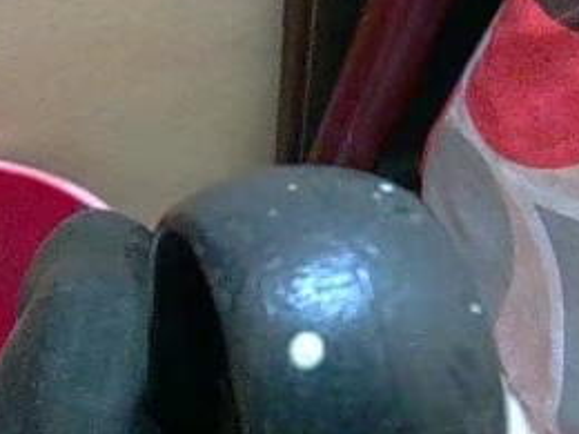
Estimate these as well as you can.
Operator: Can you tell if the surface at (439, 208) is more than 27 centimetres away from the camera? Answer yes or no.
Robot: yes
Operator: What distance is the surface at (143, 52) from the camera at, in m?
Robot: 0.621 metres or so.
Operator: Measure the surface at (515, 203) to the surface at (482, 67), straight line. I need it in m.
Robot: Roughly 0.079 metres in a straight line.
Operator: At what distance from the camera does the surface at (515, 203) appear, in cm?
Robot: The camera is 50.6 centimetres from the surface at (515, 203).
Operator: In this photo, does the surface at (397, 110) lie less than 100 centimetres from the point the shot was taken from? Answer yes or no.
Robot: yes
